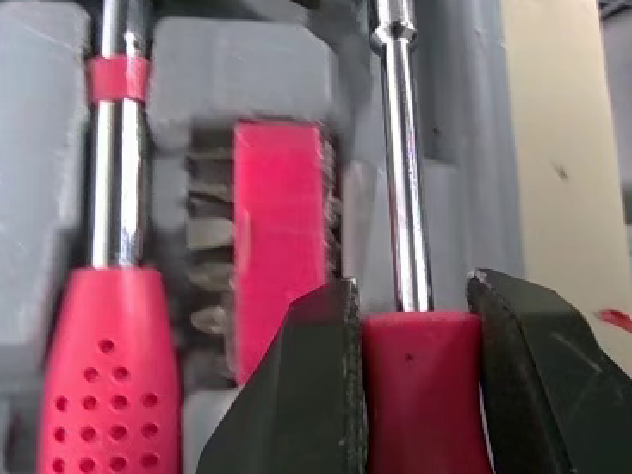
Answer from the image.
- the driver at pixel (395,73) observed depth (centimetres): 12.3
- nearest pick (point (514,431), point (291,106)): point (514,431)
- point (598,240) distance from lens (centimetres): 14.4
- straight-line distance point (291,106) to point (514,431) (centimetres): 7.2
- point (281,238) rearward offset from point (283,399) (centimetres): 4.8
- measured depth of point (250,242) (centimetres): 11.7
